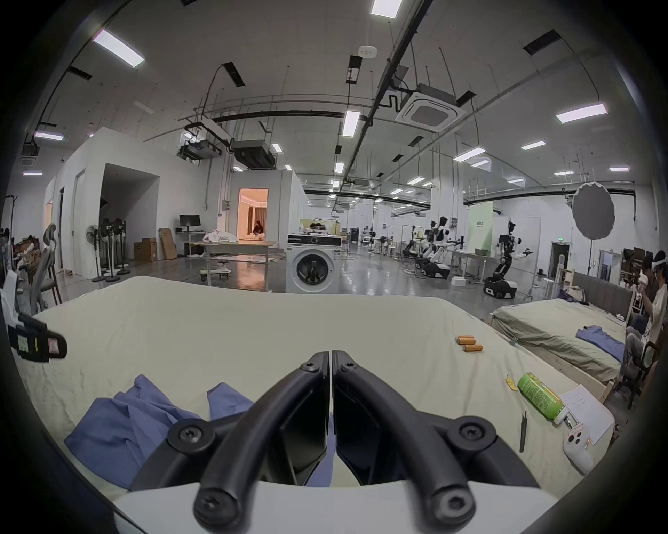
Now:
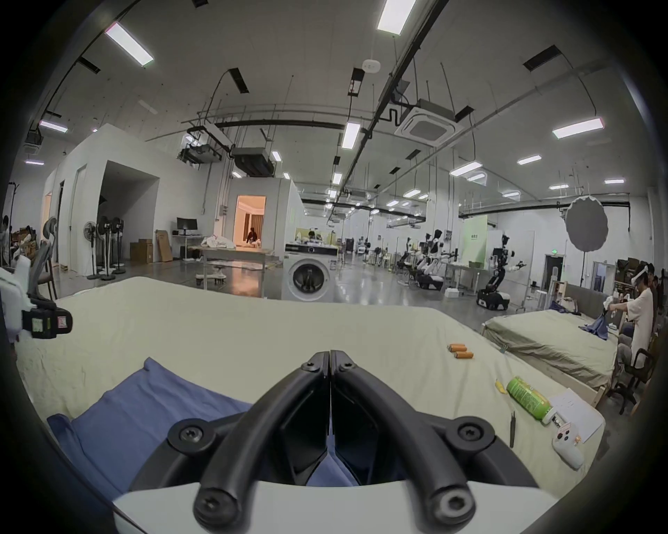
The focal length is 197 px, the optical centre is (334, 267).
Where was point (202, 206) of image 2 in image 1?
[204, 202]
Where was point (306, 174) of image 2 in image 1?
[308, 165]
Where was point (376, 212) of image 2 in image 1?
[380, 200]
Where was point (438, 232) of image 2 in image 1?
[444, 219]
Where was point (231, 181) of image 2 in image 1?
[232, 176]
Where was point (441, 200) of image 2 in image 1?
[446, 187]
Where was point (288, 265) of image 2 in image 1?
[292, 257]
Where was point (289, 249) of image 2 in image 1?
[292, 240]
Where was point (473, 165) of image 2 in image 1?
[476, 151]
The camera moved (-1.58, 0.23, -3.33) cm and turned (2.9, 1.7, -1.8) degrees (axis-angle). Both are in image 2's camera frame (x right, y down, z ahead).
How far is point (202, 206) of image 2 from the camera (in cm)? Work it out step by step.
In image 1: (204, 202)
Lens distortion: too large to triangulate
Depth ≈ 575.4 cm
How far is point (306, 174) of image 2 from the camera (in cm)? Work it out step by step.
In image 1: (308, 165)
Lens distortion: too large to triangulate
Depth ≈ 815.2 cm
